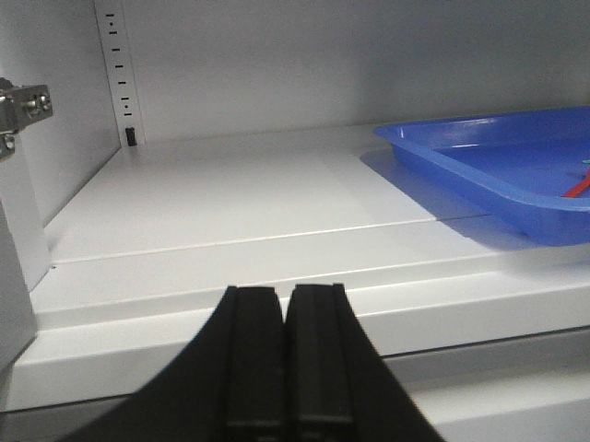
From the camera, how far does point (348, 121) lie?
639 millimetres

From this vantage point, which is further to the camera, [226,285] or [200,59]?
[200,59]

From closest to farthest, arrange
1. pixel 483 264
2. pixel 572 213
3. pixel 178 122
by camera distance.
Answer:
pixel 572 213
pixel 483 264
pixel 178 122

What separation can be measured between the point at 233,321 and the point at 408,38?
23.68 inches

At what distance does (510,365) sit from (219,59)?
19.27 inches

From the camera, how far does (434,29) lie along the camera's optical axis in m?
0.617

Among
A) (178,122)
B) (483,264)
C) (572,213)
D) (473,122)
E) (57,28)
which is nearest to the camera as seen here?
(572,213)

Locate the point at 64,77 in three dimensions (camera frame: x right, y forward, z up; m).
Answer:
(-0.195, 0.410, 0.109)

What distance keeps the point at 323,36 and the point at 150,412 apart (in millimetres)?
590

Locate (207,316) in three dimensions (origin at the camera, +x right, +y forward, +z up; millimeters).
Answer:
(-35, 212, -54)

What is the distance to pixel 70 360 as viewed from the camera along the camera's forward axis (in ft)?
0.613

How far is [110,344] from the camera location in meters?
0.194

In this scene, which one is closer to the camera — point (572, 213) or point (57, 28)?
point (572, 213)

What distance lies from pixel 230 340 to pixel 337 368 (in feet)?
0.070

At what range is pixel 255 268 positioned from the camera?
0.244 metres

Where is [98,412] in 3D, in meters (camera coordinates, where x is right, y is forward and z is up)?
(-0.080, 0.198, -0.092)

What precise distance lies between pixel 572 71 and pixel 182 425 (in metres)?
0.770

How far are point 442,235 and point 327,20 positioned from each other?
16.41 inches

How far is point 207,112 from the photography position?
608 mm

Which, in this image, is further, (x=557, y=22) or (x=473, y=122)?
(x=557, y=22)

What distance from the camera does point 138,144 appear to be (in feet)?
1.975

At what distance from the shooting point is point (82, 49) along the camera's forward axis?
0.473m

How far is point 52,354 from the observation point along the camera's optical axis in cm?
19.0
